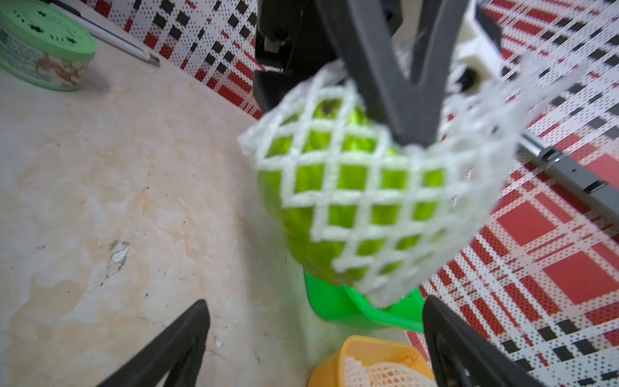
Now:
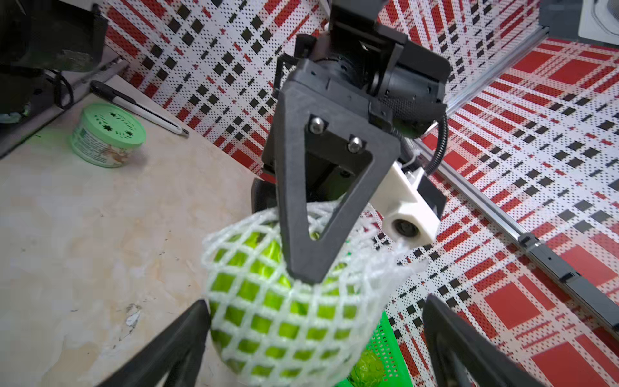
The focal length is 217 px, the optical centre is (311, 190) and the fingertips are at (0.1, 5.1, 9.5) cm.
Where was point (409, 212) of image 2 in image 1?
[471, 52]
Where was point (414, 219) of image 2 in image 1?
[476, 60]
